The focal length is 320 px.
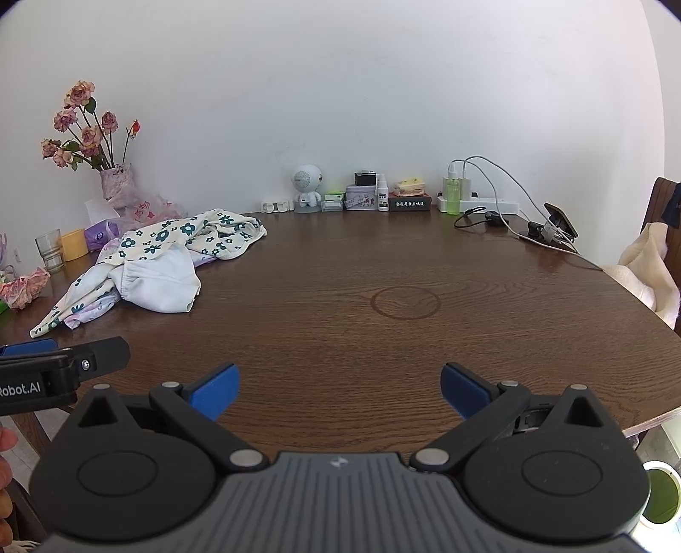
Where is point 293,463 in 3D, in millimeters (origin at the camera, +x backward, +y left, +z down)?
(-54, 9, 33)

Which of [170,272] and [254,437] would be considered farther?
[170,272]

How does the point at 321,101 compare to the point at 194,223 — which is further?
the point at 321,101

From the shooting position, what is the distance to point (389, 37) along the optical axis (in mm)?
659

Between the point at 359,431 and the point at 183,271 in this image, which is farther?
the point at 183,271

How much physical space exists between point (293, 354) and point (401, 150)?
2.348ft

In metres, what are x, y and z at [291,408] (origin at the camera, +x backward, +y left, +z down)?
(-0.215, 0.035, 0.085)

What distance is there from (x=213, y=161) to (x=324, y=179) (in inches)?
13.93

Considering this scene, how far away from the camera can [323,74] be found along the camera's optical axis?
2.398ft

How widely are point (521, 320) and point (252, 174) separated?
0.825 m

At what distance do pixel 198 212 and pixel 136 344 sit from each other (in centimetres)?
75.0

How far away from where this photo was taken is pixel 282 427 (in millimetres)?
199

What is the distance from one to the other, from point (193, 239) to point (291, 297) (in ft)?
0.930

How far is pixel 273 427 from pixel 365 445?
0.064 metres

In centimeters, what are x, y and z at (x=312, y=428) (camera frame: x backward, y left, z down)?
(-19.8, 1.9, 9.3)

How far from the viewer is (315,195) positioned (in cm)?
84.0

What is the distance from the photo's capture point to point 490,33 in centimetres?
60.4

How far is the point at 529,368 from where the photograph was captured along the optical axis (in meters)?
0.227

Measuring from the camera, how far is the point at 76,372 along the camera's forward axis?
106mm

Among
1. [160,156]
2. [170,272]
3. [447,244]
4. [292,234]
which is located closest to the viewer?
[170,272]

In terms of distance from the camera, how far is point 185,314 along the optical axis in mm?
355

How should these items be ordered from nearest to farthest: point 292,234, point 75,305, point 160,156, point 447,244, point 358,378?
1. point 358,378
2. point 75,305
3. point 447,244
4. point 292,234
5. point 160,156

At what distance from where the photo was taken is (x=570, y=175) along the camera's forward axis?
0.745 metres
